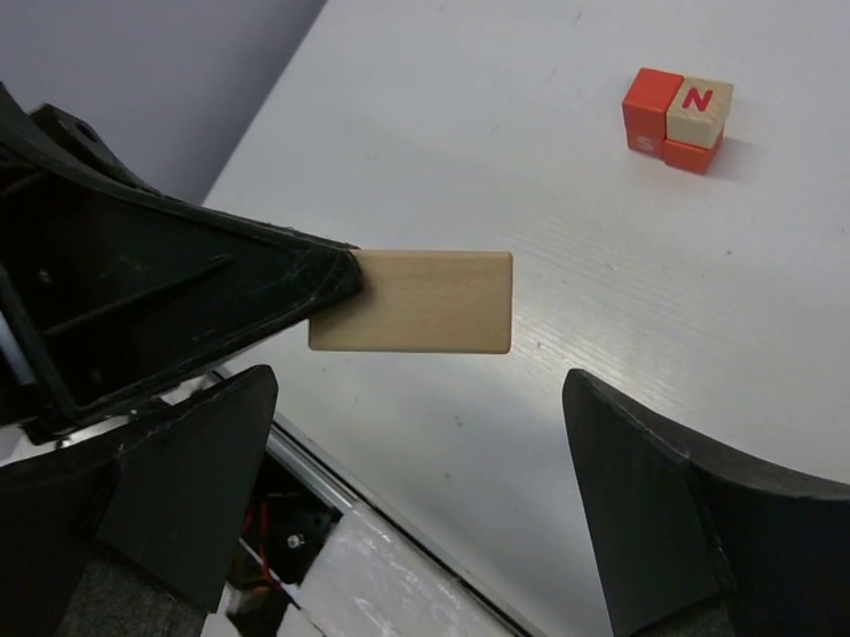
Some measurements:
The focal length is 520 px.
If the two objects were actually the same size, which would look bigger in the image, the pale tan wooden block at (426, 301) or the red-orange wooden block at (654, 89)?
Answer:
the pale tan wooden block
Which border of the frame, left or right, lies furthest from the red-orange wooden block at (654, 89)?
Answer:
left
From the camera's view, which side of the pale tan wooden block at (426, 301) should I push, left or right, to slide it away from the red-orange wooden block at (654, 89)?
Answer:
right
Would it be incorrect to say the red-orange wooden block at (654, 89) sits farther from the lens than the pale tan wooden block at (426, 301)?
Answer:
no
